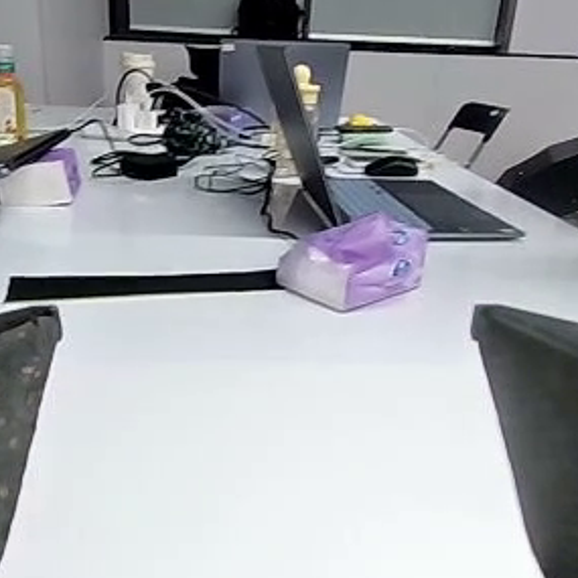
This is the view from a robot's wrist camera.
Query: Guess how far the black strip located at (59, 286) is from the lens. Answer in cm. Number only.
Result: 58.3
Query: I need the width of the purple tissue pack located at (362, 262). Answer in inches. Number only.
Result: 3.1
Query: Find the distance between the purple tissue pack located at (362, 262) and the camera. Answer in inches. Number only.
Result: 21.9
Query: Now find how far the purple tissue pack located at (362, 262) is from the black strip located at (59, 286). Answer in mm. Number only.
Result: 284
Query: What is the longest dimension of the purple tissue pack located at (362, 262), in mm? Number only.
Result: 142
